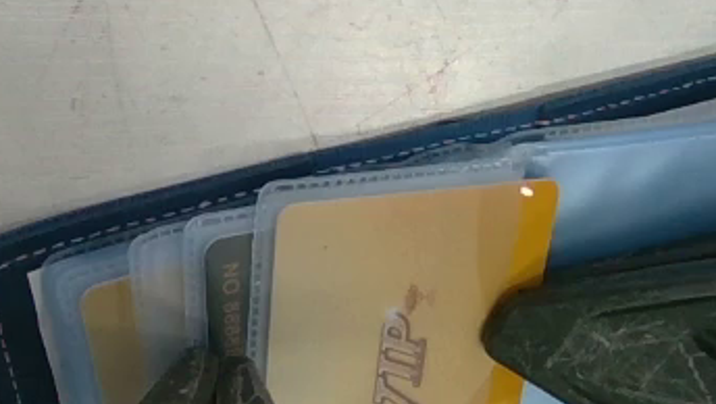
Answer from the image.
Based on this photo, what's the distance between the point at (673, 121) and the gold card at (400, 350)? 6.7 centimeters.
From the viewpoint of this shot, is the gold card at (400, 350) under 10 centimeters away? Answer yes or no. No.
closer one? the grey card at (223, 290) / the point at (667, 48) The grey card at (223, 290).
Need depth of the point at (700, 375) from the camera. 16.2 centimeters.
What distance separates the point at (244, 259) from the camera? 14.6 centimeters.
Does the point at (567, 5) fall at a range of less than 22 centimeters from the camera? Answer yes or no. Yes.
